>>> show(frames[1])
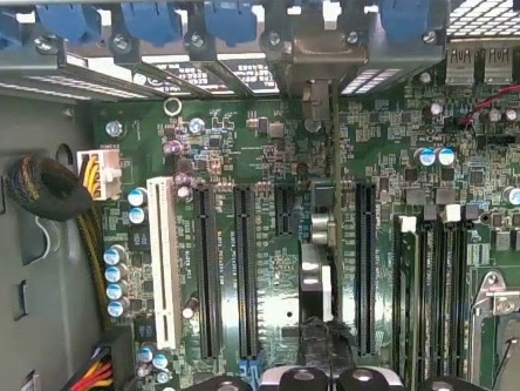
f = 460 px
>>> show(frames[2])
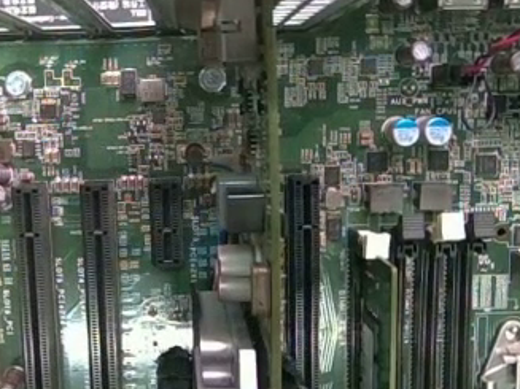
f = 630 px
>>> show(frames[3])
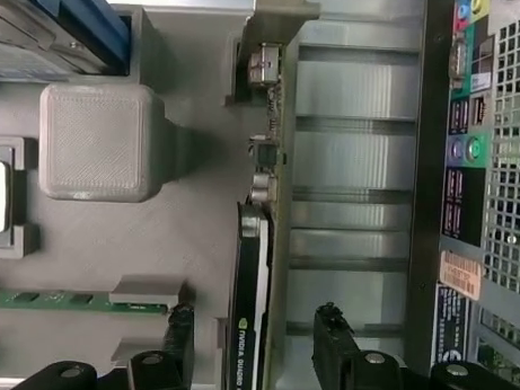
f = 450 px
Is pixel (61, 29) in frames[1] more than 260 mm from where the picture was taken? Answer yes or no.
no

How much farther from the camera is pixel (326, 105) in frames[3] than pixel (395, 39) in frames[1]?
138 mm

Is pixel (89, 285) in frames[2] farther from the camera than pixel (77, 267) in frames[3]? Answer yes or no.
no

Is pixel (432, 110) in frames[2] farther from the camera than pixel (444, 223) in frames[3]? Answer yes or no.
no

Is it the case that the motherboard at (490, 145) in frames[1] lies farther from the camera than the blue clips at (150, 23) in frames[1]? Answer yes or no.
yes

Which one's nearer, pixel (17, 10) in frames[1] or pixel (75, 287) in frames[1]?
pixel (17, 10) in frames[1]

